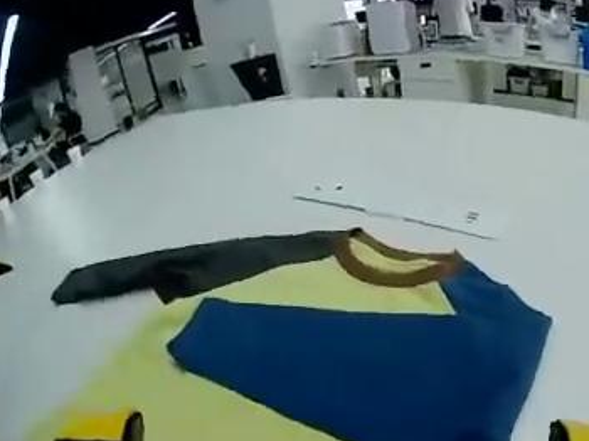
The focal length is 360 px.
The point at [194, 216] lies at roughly 570 mm from the camera.
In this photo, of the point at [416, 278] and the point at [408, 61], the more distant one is the point at [408, 61].
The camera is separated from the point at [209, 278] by 398 mm.
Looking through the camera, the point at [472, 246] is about 346 mm away.
